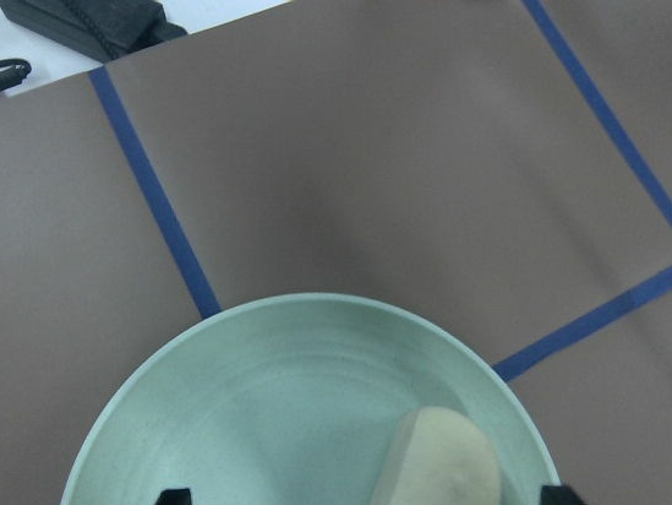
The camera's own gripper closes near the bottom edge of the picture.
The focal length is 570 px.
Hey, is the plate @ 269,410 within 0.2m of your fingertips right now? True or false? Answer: true
